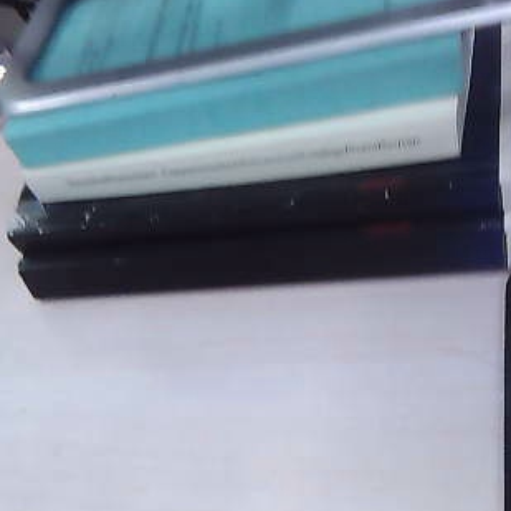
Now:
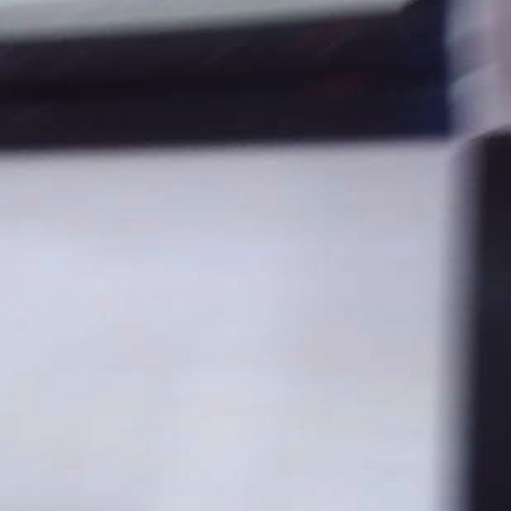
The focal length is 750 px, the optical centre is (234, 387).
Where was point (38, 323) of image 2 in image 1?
[128, 441]
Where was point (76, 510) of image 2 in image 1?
out of view
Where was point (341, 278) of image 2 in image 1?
[402, 396]
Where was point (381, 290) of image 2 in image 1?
[440, 406]
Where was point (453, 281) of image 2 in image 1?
[508, 398]
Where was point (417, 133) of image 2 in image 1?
[467, 264]
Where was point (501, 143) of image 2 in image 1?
out of view
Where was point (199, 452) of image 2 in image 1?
out of view
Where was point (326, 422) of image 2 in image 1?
out of view
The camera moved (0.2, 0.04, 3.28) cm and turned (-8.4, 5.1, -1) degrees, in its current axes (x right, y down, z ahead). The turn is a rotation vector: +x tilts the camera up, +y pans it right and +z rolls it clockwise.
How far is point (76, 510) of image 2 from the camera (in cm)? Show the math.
In image 1: out of view, so can't triangulate
Depth ~ 31.3 cm
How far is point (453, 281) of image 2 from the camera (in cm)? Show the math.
In image 1: (508, 398)
Lens distortion: small
Without the rotation = (508, 398) rotated by (8.4, -5.1, 1) degrees = (437, 293)
Disparity in x = 437 - 453 = -16 px
Pixels from centre = 437 - 234 = 203 px
Depth = (focal length * move right - pixels from centre * move ahead) / disparity = (750 * 0.2 - 203 * 3.28) / (-16) = (150 - 665.84) / (-16) = -515.84 / (-16) = 32.2 cm
